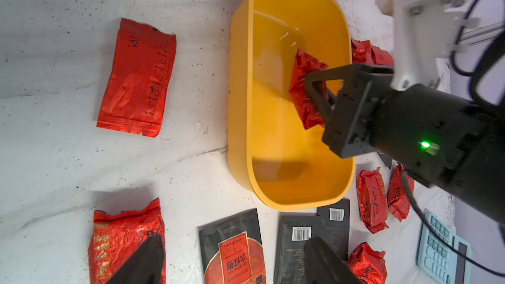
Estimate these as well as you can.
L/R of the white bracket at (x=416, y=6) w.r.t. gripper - Right
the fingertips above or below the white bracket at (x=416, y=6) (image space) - Below
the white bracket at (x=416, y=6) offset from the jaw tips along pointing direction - 0.105 m
